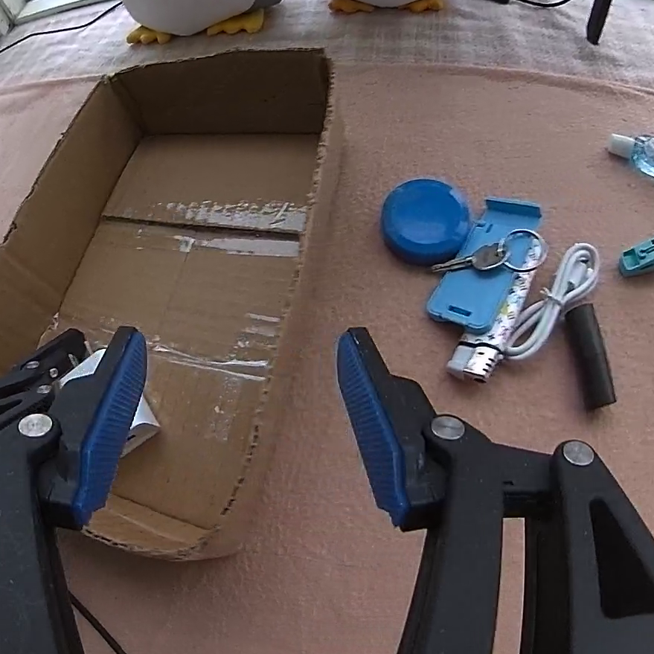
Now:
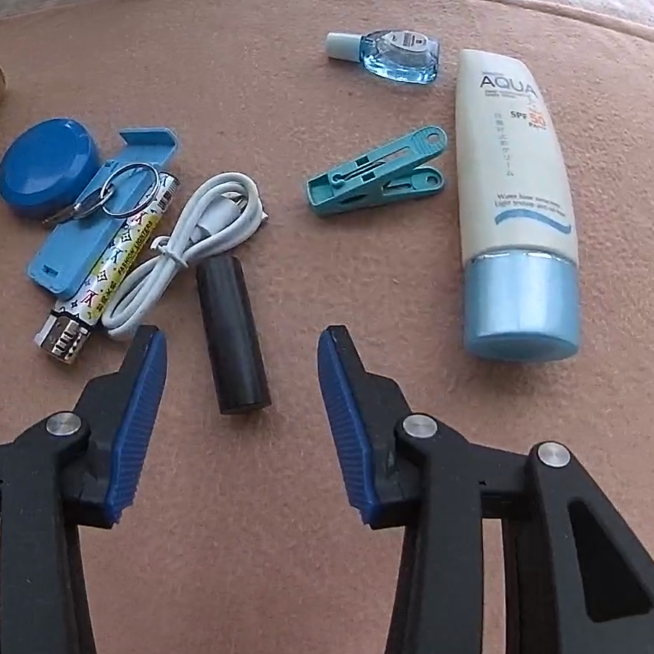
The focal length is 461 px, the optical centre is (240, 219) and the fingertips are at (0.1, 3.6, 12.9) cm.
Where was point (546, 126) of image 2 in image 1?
out of view
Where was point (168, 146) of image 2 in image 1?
[536, 217]
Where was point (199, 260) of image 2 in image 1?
[572, 306]
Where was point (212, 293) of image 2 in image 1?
[581, 330]
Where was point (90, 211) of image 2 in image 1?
[496, 265]
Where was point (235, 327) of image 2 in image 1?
[599, 354]
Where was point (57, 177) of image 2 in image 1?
[448, 232]
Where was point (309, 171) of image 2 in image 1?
[616, 244]
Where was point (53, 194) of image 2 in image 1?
[448, 247]
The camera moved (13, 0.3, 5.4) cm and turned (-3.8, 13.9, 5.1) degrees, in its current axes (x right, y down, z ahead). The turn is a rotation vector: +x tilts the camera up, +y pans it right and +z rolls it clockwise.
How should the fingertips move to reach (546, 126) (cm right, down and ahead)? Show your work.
In image 1: out of view, so can't triangulate
Depth by eye ≈ 15.5 cm
Right of the camera ≈ 12.5 cm
Down from the camera ≈ -3.8 cm
From the fingertips = (right, down, depth) − fingertips = (12.5, -3.8, 15.5) − (0.1, 3.6, 12.9) = (12.4, -7.4, 2.6) cm
Would the fingertips close on that exact spot? no
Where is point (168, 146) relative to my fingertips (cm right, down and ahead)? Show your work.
In image 1: (536, 217)
Lens distortion: too large to triangulate
Depth by eye ≈ 18.4 cm
Right of the camera = (x − centre x) × depth ÷ focal length = (168 − 240) × 18.4 ÷ 461 = -2.9 cm
Down from the camera = (y − centre y) × depth ÷ focal length = (146 − 219) × 18.4 ÷ 461 = -2.9 cm
From the fingertips = (right, down, depth) − fingertips = (-2.9, -2.9, 18.4) − (0.1, 3.6, 12.9) = (-3.0, -6.5, 5.5) cm
Would the fingertips close on that exact spot? no
